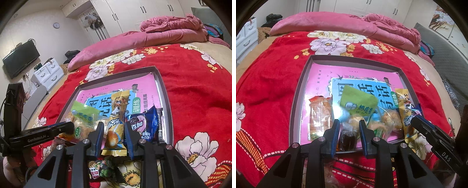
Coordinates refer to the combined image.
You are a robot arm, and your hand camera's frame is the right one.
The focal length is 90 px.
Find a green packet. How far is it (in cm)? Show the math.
Position in the image: (359, 99)
Edge pixels: (353, 114), (362, 91)
Apparent span = sqrt((362 - 353)^2 + (114 - 91)^2) = 25 px
True span ≈ 3.9 cm
Depth = focal length * true span / apparent span = 90 * 3.9 / 25 = 14.0 cm
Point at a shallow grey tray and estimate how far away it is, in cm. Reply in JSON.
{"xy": [299, 92], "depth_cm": 15.9}
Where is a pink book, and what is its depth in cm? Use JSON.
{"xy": [322, 72], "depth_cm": 21.7}
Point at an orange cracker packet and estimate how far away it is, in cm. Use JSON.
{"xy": [320, 114], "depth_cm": 13.7}
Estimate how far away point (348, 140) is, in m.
0.119
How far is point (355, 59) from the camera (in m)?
0.244
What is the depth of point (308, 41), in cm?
28.6
